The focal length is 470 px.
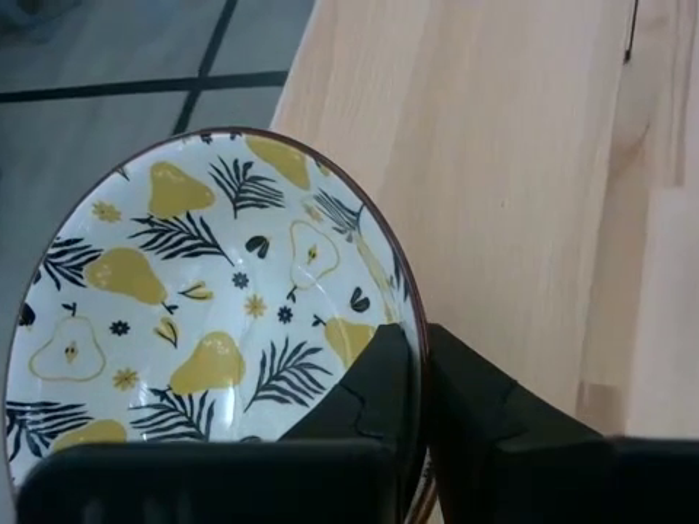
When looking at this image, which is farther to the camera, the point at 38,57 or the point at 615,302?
the point at 38,57

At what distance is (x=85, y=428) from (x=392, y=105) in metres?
0.217

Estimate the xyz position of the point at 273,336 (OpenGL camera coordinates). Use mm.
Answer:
(-23, -23, -145)

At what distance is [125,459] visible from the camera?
36 millimetres

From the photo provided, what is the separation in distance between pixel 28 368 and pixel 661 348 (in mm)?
335

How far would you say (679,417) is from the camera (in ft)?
0.911

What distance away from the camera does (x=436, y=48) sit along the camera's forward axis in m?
0.274

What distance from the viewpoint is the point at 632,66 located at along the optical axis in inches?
14.69

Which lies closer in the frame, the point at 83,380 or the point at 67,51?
the point at 83,380

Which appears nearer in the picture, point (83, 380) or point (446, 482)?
point (446, 482)

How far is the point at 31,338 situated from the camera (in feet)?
0.460

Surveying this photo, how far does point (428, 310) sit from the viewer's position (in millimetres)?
217

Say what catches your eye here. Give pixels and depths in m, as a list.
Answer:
- pear-print bowl (179, 291): 0.153 m

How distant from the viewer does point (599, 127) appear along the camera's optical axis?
0.213 m

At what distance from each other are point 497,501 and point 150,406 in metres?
0.122

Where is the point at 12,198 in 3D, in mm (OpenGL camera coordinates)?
(-1737, 327, -2499)

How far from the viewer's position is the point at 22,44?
312.6 cm

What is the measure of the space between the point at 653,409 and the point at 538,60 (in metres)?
0.224
